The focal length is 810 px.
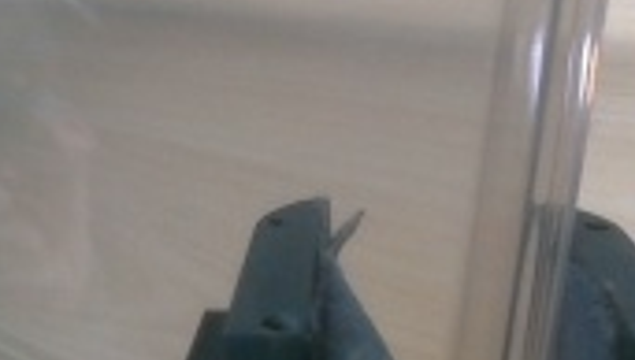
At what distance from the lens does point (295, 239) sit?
91mm

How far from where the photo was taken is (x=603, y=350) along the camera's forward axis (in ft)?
0.249

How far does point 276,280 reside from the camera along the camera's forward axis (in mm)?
82

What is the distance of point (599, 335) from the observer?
0.077 m
